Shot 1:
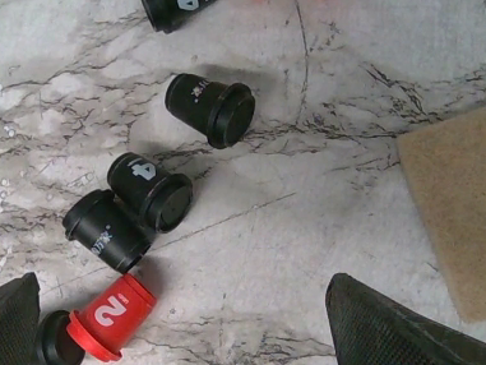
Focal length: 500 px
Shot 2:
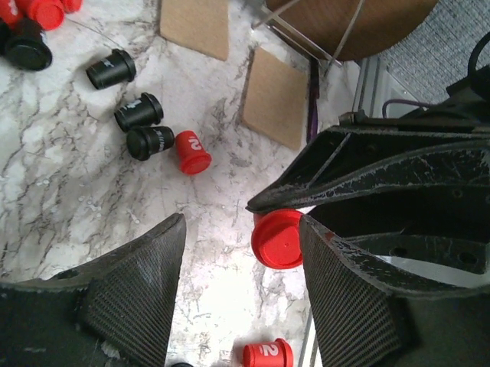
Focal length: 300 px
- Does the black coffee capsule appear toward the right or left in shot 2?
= left
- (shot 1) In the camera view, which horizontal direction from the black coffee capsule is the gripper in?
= right
